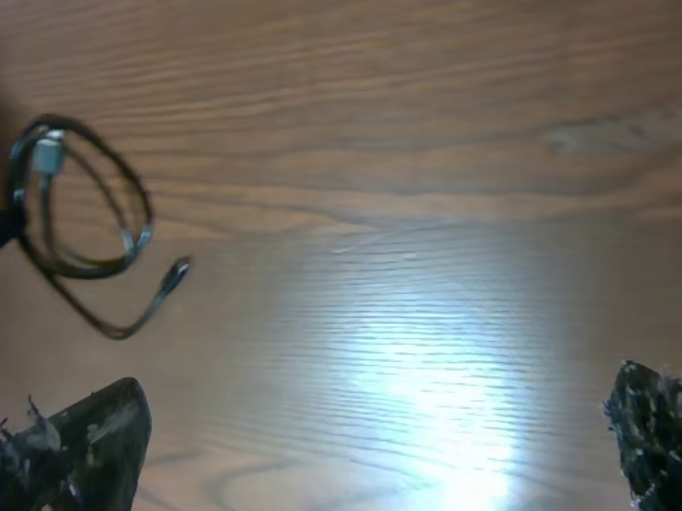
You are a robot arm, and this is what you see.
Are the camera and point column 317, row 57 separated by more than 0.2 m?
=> Yep.
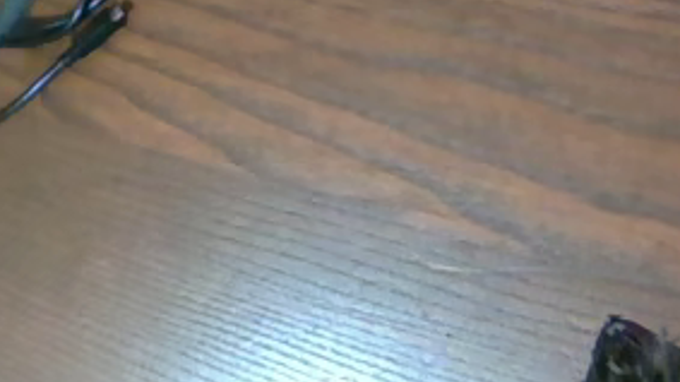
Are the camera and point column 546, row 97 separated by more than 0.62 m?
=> Nope.
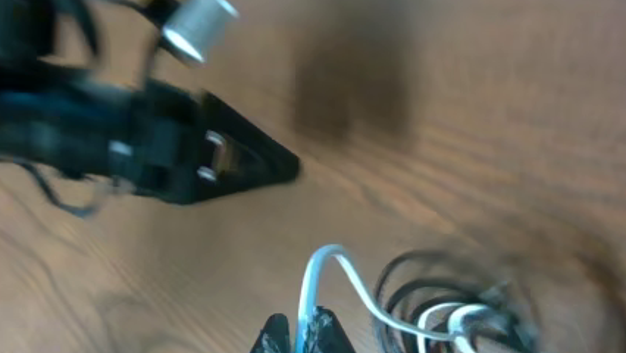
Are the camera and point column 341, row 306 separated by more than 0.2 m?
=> Yep.
